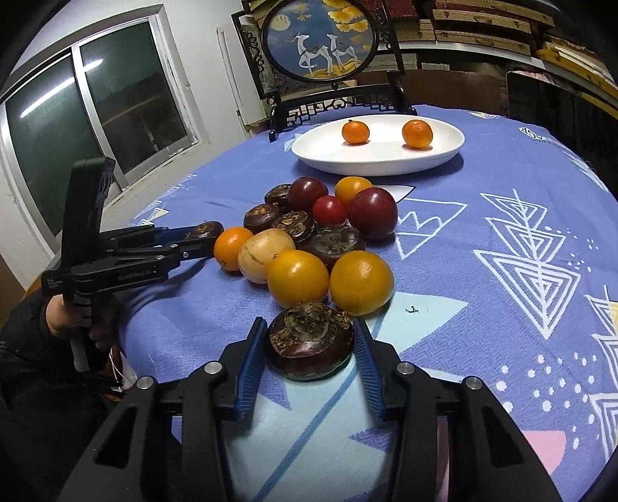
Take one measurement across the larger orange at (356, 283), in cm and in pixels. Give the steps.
Real size ≈ 3.5 cm
Opposite edges: (330, 283), (393, 283)
Size in the image = 393 − 330 = 63 px
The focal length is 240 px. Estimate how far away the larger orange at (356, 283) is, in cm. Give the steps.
Depth = focal length × real size ÷ size in the image = 240 × 3.5 ÷ 63 = 13.3 cm
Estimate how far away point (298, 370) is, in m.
0.10
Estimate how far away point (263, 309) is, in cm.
15.5
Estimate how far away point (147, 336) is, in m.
0.13
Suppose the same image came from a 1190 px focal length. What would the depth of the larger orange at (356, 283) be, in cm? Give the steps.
Depth = focal length × real size ÷ size in the image = 1190 × 3.5 ÷ 63 = 66.1 cm
